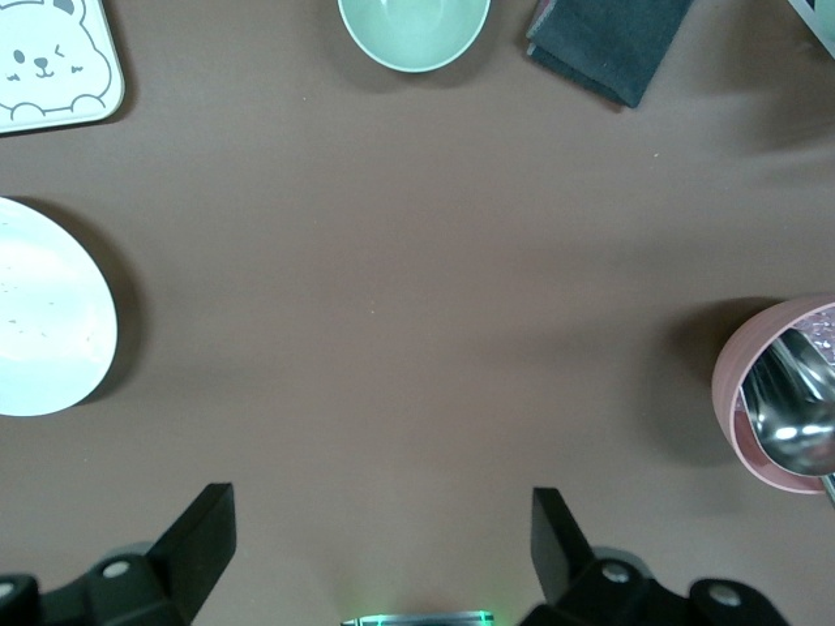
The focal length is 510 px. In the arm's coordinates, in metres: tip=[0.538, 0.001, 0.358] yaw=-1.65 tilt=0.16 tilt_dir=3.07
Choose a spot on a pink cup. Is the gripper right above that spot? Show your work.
Pink cup: at (754, 335)
Where the gripper would land: (405, 276)
Gap right in the image ≈ 0.325 m
Gap up in the image ≈ -0.047 m
Image right, in the arm's axes = (cos(yaw), sin(yaw)) = (cos(-1.65), sin(-1.65)) = (-0.079, -0.997)
Image up, in the arm's axes = (-sin(yaw), cos(yaw)) = (0.997, -0.079)
Move = gap right × image right + gap up × image up = 0.325 × (-0.079, -0.997) + (-0.047) × (0.997, -0.079) = (-0.073, -0.320) m
Target = tip + move = (0.538, 0.001) + (-0.073, -0.320) = (0.465, -0.319) m
Length of the move = √((-0.073)² + (-0.320)²) = 0.328 m
Lined up (within 0.02 m)? 0.328 ≥ 0.02, so no
